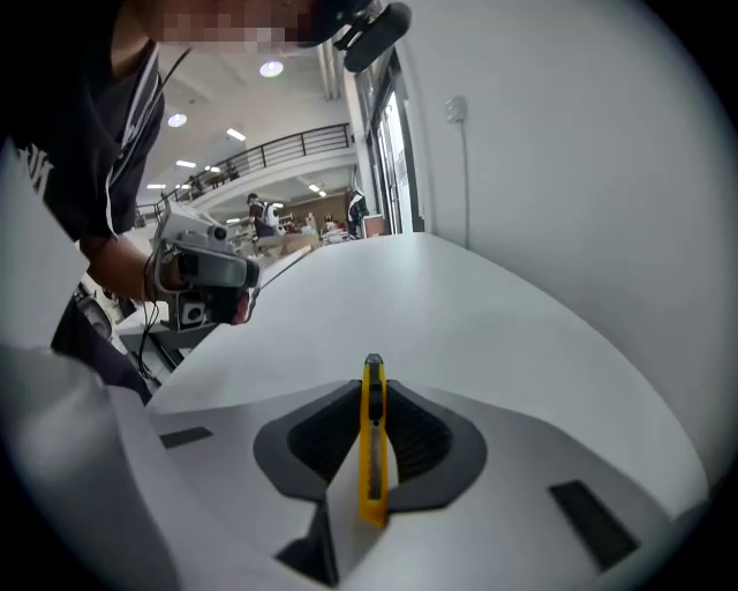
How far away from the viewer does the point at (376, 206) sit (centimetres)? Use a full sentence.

Relative to the camera, the point at (376, 206) sits at a depth of 394.8 centimetres.

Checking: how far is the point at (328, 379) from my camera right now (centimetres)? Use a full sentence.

The range from the camera to the point at (328, 379) is 17.4 centimetres.

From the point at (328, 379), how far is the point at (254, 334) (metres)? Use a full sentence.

The real-world distance between the point at (328, 379) and the point at (254, 334) is approximately 0.188 metres.

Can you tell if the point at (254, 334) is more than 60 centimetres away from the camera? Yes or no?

no

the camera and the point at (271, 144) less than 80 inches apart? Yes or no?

no

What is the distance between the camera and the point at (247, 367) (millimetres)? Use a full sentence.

The distance from the camera to the point at (247, 367) is 199 millimetres.

